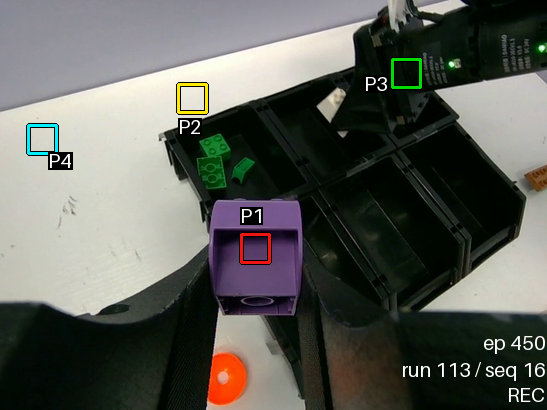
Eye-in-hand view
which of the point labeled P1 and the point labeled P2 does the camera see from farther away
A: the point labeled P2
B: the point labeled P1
A: the point labeled P2
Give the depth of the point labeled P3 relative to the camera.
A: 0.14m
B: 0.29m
B: 0.29m
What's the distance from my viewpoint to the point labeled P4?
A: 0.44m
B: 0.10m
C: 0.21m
A: 0.44m
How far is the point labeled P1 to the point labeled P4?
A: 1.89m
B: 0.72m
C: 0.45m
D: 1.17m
C: 0.45m
